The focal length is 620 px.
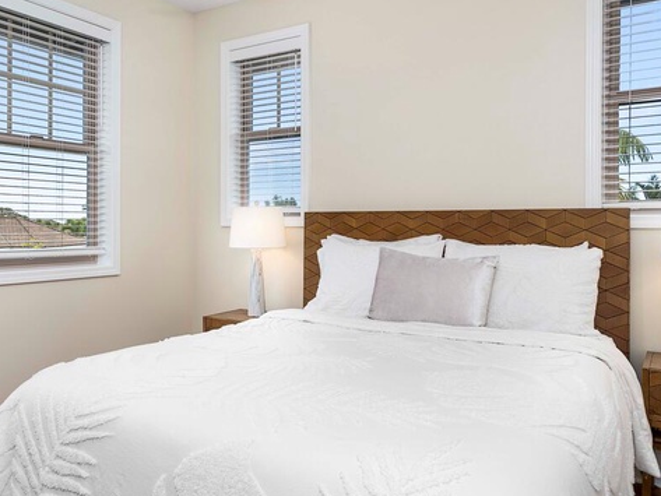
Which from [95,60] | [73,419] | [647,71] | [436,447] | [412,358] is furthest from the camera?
[95,60]

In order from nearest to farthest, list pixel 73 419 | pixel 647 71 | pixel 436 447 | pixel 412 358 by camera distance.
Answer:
pixel 436 447, pixel 73 419, pixel 412 358, pixel 647 71

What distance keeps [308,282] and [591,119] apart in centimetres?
173

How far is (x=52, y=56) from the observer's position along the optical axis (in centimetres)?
343

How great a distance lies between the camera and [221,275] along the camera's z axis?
14.2ft

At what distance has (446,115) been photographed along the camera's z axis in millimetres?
3544

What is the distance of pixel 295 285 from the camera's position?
4.06 metres

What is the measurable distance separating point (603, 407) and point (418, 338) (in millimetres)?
796

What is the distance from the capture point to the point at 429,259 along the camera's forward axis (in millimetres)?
2949

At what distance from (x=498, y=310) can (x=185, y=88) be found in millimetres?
2721

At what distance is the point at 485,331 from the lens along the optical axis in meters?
2.64

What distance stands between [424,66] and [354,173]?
72cm

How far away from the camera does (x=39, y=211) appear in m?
3.40

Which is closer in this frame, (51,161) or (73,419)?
(73,419)

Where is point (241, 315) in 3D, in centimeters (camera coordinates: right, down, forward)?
(-58, 43, 395)

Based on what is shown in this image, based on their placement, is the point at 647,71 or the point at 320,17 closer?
the point at 647,71

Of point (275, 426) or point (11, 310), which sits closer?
point (275, 426)

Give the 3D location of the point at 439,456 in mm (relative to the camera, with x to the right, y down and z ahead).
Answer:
(210, 414, 1287)

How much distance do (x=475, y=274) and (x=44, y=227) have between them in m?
2.37

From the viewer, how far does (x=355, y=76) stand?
3.80 metres

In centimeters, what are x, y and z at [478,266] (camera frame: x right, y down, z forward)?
(64, 8, 286)

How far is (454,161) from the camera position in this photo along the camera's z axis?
353cm

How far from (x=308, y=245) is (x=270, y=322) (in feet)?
2.95
